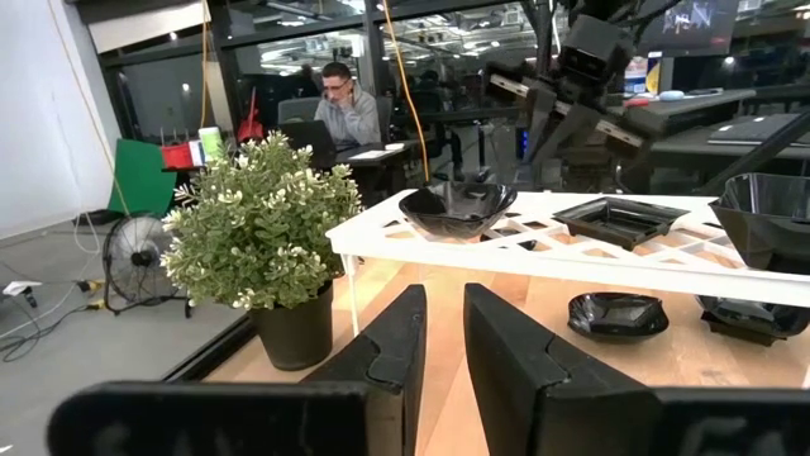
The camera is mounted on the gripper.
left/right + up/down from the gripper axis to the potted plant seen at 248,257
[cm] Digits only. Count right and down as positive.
-13.3, 6.9

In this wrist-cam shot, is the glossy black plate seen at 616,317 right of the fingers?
yes

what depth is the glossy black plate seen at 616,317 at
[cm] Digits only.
38.8

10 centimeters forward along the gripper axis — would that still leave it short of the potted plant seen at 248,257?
yes

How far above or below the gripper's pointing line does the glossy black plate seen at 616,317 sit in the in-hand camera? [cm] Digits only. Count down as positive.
15.3

